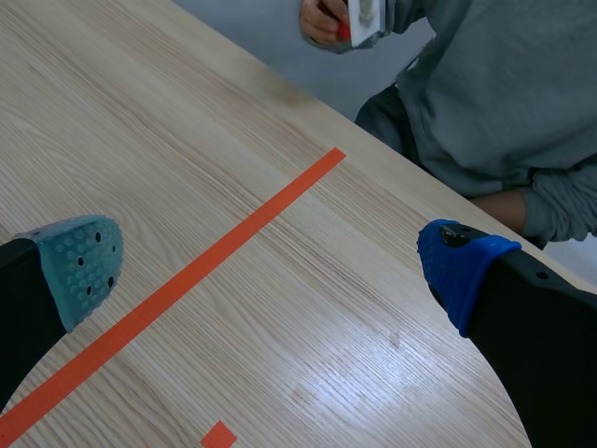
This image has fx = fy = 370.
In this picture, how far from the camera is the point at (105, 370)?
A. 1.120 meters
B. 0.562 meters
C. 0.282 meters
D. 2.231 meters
C

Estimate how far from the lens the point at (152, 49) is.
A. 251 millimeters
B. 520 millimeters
B

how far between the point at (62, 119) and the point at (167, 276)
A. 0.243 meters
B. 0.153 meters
A

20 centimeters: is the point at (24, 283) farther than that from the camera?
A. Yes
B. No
B

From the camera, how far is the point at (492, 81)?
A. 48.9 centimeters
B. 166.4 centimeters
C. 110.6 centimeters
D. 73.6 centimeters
A

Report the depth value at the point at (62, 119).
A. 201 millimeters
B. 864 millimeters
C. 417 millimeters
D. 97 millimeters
C

